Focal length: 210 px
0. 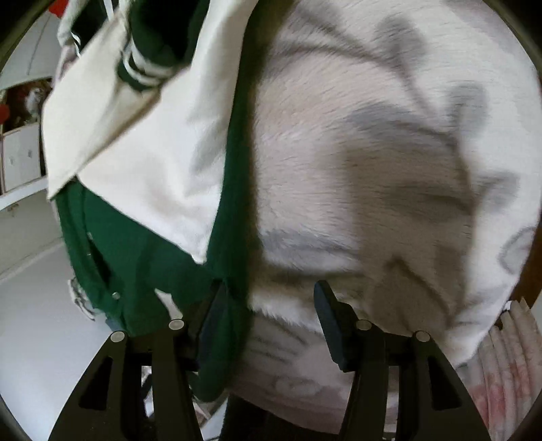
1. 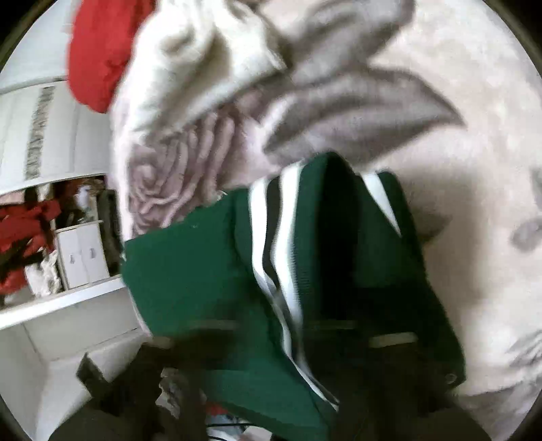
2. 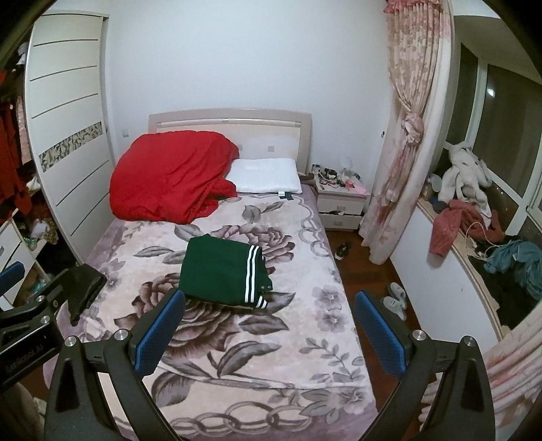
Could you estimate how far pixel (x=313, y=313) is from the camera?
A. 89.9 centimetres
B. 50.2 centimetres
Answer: A
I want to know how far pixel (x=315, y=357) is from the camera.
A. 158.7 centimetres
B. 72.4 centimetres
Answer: B
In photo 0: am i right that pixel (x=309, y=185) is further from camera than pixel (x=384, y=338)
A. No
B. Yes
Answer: B
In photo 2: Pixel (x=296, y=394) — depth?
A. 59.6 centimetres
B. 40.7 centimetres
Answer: A
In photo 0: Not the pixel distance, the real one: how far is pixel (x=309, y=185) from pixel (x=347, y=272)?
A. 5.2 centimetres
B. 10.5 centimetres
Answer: A
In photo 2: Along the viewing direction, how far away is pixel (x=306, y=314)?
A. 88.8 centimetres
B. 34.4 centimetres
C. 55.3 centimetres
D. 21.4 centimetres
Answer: A
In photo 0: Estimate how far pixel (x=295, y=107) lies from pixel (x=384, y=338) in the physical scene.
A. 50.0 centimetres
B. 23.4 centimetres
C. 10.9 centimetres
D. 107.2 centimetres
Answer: C
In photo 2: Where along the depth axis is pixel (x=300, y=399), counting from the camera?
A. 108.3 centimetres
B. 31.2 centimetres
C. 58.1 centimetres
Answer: C
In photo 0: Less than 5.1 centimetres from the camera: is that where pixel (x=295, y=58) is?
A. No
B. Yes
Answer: A
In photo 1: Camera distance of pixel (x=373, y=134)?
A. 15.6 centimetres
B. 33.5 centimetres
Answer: A
